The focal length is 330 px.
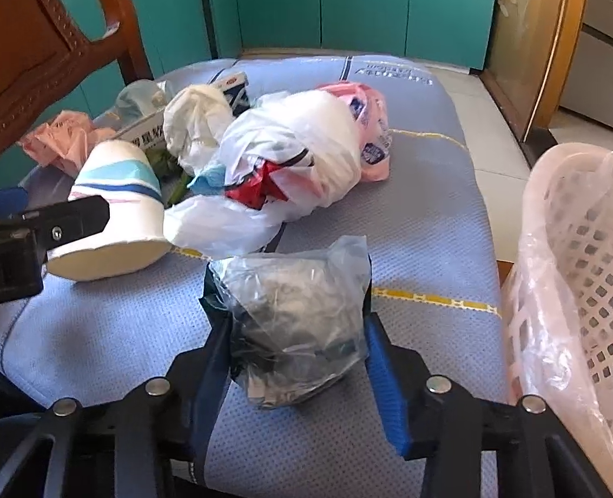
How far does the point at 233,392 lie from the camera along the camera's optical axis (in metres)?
0.14

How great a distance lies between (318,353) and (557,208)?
0.628 feet

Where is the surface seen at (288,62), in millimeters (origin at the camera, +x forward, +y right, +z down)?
(383, -22, -240)

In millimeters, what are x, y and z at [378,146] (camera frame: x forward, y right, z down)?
(218, 50, -70)

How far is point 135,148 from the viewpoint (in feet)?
0.65

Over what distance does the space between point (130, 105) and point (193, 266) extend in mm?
204

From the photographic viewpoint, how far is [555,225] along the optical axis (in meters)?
0.19

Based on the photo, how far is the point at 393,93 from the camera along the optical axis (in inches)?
12.17

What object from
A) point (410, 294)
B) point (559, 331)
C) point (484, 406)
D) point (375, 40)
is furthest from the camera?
point (375, 40)

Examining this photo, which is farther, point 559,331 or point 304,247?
point 304,247

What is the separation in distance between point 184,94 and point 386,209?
150mm

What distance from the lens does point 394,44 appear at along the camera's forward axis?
54.16 inches

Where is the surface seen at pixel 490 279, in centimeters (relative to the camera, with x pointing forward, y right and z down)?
(16.7, 10.4, 1.8)

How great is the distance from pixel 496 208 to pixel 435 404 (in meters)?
0.92

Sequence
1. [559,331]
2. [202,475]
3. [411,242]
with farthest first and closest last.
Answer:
[411,242] → [202,475] → [559,331]

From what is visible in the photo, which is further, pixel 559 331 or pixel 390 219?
pixel 390 219

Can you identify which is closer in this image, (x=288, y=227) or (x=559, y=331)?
(x=559, y=331)

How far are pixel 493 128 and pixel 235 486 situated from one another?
52.86 inches

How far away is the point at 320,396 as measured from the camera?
0.449ft

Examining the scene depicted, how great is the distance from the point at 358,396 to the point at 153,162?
209 mm

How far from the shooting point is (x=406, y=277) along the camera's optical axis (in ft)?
0.57

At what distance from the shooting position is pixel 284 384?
109 millimetres

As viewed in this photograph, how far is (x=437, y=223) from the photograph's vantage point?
0.20 m
